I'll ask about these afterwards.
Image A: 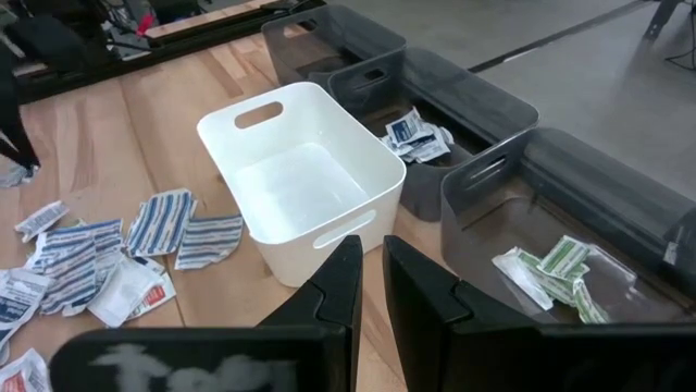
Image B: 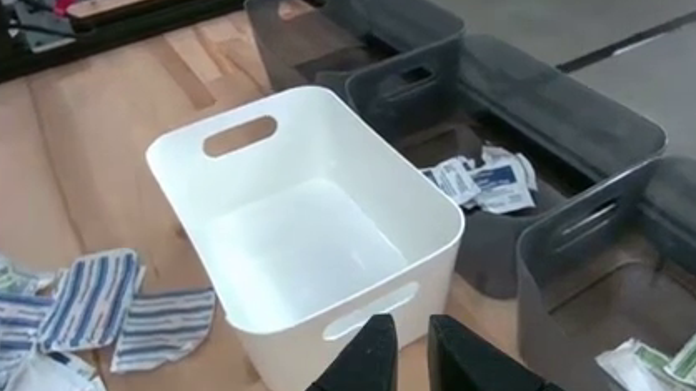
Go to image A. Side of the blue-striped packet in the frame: left.
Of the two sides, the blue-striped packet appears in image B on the left.
